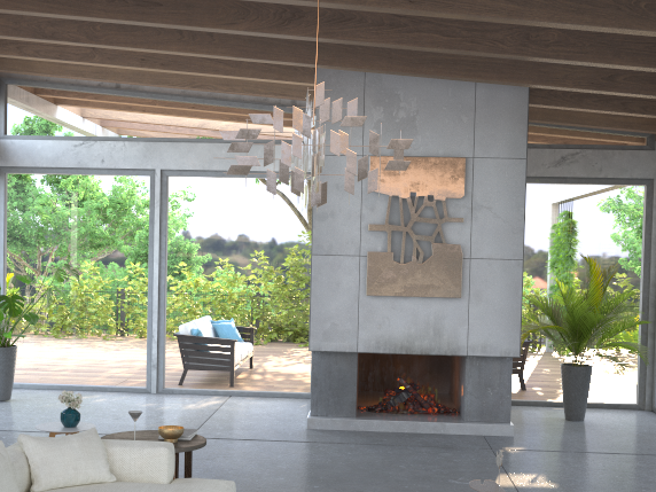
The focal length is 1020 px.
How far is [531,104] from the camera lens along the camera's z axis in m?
10.4

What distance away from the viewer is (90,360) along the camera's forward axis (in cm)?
1218

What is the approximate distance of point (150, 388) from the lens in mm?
12102

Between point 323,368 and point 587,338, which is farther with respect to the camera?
point 587,338

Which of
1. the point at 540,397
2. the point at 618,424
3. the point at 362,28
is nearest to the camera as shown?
the point at 362,28

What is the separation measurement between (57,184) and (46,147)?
0.45 meters

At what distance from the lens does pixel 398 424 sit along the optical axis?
9.88 meters

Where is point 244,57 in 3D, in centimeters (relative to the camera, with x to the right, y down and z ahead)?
(-76, -171, 935)

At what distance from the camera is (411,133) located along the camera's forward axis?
390 inches

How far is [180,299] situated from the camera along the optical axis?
478 inches

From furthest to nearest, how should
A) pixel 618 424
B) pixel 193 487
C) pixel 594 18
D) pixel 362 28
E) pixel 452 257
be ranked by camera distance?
pixel 618 424
pixel 452 257
pixel 362 28
pixel 594 18
pixel 193 487

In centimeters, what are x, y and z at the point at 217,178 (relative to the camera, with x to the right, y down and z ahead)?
(-132, -80, 1214)

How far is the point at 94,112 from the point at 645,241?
21.8 ft

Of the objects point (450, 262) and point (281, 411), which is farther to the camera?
point (281, 411)

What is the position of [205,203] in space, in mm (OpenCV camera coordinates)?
(-1459, -504, 12136)

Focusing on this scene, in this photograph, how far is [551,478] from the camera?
7965 mm

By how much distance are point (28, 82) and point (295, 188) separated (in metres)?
8.69

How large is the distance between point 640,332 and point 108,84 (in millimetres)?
6918

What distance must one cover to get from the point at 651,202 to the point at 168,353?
594 cm

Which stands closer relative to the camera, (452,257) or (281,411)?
(452,257)

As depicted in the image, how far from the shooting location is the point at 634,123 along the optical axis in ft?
37.3

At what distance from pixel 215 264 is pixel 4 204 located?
2656 mm

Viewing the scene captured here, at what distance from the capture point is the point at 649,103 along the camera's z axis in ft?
33.7
